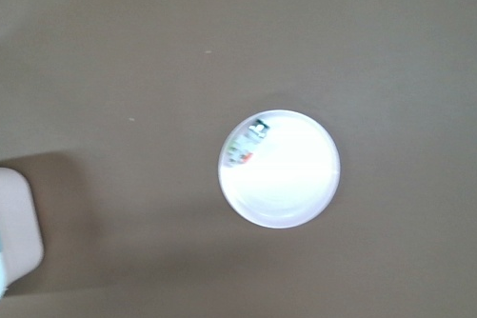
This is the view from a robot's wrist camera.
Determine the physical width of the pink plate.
190 millimeters
